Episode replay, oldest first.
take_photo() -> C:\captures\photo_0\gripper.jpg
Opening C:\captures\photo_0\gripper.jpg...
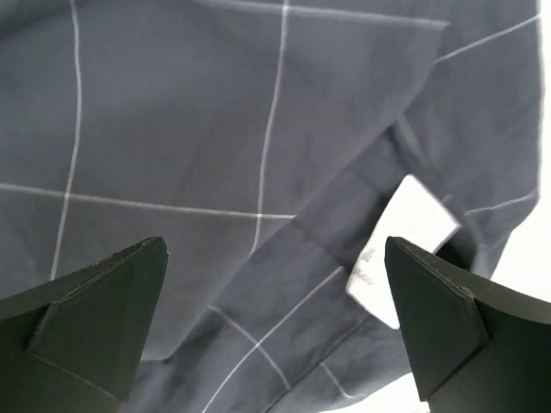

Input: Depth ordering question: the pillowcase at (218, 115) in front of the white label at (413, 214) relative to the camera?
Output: Yes.
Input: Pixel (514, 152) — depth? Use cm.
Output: 20.2
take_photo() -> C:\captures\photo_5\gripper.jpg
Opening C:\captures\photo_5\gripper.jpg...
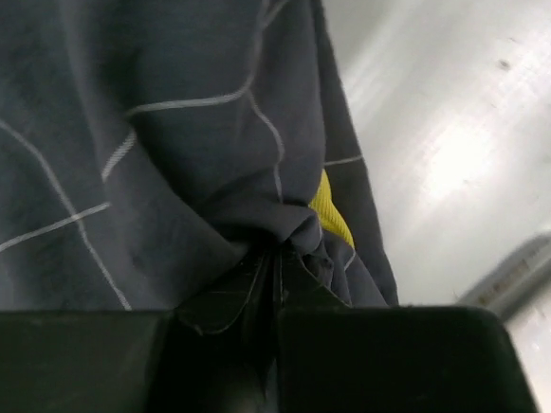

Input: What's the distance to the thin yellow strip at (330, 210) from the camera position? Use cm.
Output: 15.6
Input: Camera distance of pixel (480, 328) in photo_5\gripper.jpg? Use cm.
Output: 3.2
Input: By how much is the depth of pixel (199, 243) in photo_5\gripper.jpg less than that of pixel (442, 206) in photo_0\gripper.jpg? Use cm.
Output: 10.4
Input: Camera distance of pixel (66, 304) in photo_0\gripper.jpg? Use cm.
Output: 8.7
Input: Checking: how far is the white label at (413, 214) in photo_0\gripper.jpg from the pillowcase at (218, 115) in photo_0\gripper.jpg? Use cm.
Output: 12.2
